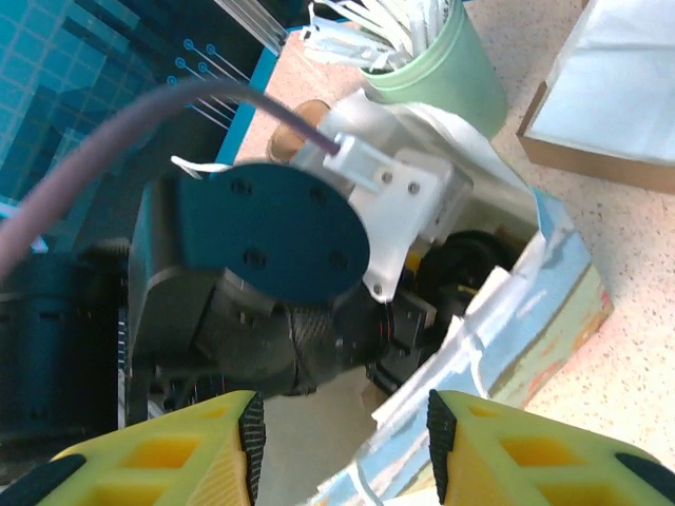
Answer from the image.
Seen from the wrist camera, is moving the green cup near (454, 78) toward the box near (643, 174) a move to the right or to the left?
right

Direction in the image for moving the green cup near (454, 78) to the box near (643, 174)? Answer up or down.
down

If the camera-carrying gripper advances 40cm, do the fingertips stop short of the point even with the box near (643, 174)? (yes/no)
no

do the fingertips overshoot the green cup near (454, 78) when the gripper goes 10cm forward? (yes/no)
no

